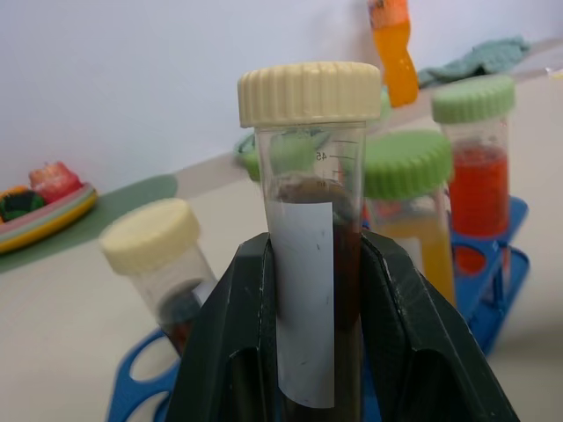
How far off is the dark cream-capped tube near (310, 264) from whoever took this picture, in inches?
about 3.1 in
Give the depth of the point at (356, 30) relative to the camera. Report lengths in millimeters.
about 632 mm
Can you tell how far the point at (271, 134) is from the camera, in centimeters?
about 7.8 cm
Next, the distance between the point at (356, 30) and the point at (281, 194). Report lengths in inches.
about 25.8 in
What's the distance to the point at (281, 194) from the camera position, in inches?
about 3.1 in
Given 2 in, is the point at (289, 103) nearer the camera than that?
no
